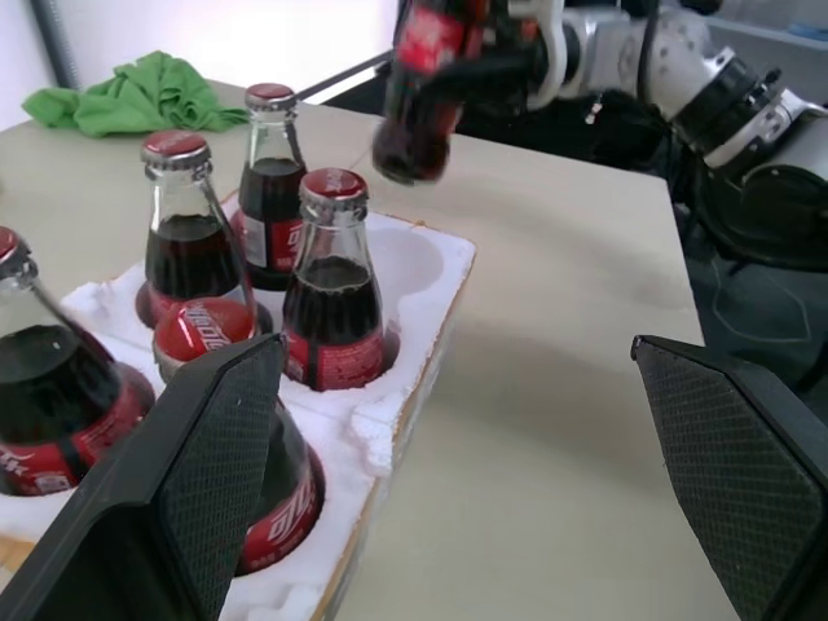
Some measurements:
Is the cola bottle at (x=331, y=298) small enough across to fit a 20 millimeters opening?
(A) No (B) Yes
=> A
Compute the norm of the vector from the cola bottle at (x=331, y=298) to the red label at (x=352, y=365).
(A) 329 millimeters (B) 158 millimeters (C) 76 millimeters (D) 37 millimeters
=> D
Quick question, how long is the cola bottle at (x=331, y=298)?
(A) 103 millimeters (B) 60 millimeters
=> A
